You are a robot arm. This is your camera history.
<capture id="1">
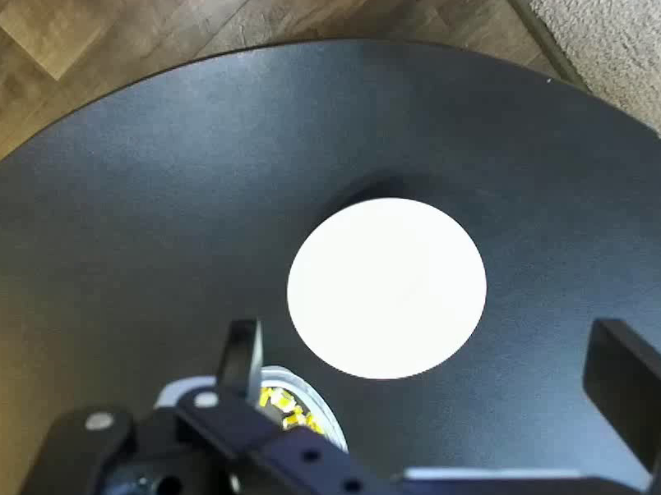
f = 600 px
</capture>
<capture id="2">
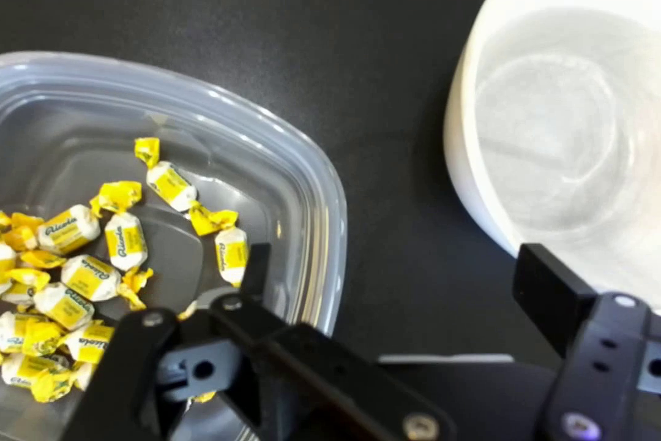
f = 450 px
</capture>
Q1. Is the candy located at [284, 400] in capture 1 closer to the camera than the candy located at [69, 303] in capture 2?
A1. No

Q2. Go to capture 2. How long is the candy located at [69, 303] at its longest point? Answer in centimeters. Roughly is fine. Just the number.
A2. 3

